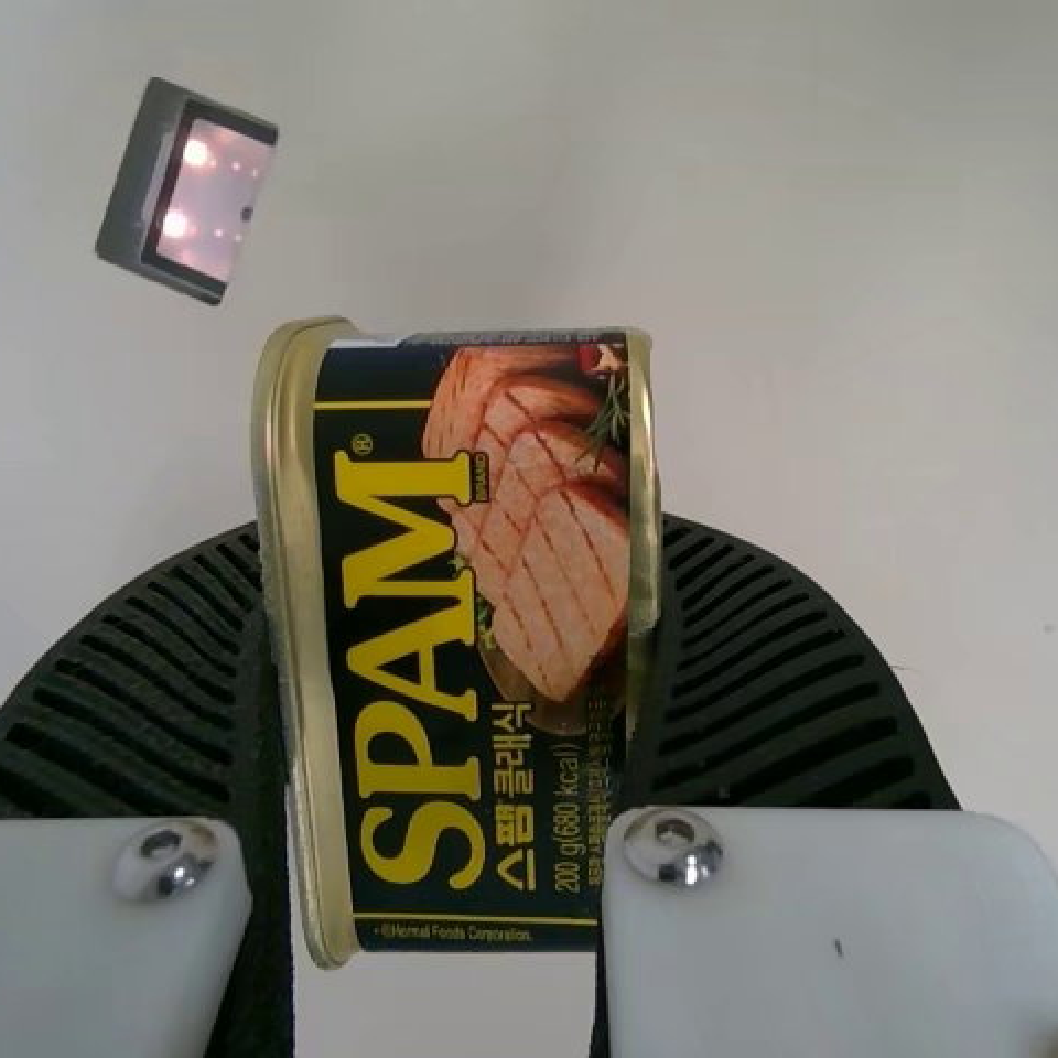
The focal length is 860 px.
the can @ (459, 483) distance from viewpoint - 0.103 meters
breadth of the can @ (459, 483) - 0.047 meters
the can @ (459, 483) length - 0.080 meters
